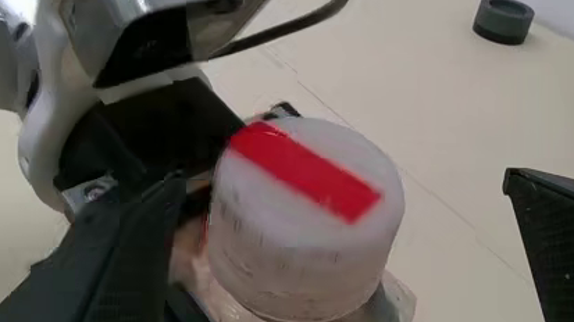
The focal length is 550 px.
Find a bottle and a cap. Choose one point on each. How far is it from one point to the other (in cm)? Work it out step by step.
Bottle: pixel (292, 281), depth ≈ 9.9 cm
Cap: pixel (307, 201), depth ≈ 9.9 cm
Difference across the image ≈ 1.5 cm
Depth difference = 9.9 - 9.9 = 0.0 cm
Straight-line distance = √(difference across the image² + depth difference²) = √(1.5² + 0.0²) = 1.5 cm
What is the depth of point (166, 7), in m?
0.106
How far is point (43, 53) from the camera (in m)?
0.138
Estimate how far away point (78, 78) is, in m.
0.138
